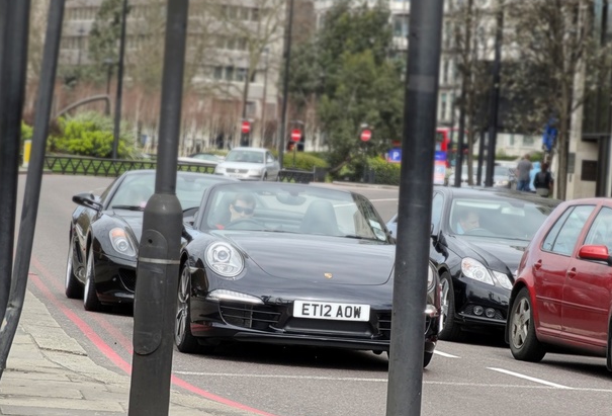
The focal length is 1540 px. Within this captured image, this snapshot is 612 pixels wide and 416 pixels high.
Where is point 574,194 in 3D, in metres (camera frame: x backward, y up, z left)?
(-52.38, 0.45, -9.14)

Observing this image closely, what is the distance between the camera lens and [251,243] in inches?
447

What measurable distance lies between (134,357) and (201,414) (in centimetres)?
149

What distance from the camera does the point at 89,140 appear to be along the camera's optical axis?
7180cm

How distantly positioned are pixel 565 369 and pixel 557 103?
28.6 m

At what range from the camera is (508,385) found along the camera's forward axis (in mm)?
10697

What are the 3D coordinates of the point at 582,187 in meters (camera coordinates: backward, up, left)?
(-51.98, 0.68, -9.35)

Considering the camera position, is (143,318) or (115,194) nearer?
(143,318)

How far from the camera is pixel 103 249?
13819 millimetres

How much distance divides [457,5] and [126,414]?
181ft

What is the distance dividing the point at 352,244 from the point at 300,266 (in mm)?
956

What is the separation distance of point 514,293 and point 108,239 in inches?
145

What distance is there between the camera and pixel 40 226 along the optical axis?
29.0 metres

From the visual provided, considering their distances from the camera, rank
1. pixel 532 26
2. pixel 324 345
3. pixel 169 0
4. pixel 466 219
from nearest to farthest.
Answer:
pixel 169 0, pixel 324 345, pixel 466 219, pixel 532 26

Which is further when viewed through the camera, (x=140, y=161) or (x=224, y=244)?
(x=140, y=161)

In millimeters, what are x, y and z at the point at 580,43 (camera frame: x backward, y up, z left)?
(-40381, 4336, -7209)

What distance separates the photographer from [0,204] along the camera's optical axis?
792cm

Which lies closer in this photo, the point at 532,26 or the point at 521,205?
the point at 521,205

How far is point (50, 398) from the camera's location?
25.6 feet

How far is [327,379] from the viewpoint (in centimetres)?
1029

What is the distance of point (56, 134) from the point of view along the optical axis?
244ft

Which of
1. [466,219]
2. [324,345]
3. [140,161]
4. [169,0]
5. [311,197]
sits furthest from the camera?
[140,161]

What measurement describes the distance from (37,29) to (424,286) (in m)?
75.3
